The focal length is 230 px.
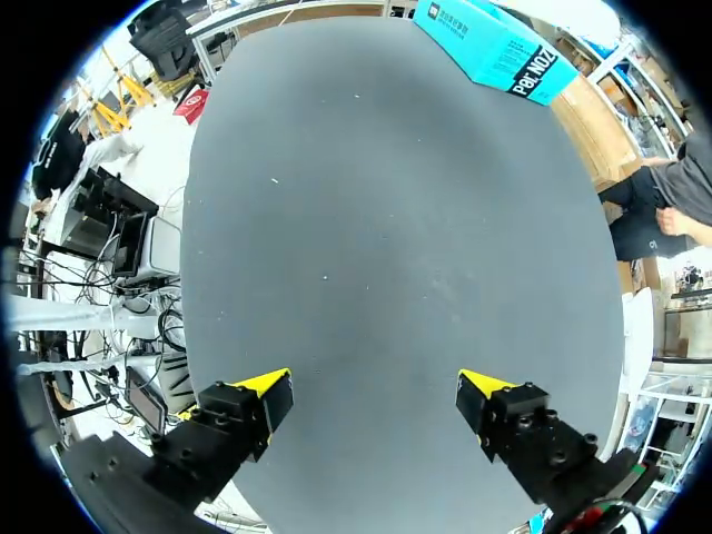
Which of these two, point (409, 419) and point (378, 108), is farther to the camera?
point (378, 108)

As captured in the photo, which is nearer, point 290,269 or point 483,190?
point 290,269

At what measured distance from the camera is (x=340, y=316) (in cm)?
20.0

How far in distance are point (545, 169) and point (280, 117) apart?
0.388 metres

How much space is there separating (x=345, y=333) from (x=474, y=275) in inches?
5.40

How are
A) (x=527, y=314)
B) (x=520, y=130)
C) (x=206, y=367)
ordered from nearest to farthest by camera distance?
(x=206, y=367) → (x=527, y=314) → (x=520, y=130)

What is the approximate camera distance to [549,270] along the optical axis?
0.233 metres

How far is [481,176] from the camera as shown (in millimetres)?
235

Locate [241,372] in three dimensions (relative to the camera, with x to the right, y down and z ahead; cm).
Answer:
(-12.1, 8.2, 18.3)

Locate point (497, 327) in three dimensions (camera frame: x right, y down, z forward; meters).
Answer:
(0.132, 0.045, 0.215)

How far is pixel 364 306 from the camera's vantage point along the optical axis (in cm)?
20.3

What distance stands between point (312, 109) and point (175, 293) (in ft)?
3.124

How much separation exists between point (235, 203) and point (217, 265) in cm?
6.6

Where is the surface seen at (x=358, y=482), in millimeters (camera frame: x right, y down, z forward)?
(-13, 208, 180)

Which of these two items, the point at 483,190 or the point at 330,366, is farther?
the point at 483,190

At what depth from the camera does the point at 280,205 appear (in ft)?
0.672

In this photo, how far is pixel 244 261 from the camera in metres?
0.195

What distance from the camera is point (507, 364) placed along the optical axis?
0.697 ft

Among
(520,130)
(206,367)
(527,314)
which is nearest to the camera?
(206,367)

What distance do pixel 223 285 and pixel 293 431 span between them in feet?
0.504

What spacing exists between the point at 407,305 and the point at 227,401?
16.7 cm

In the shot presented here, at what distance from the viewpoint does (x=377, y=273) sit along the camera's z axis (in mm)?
208

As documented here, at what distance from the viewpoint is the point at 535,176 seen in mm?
251
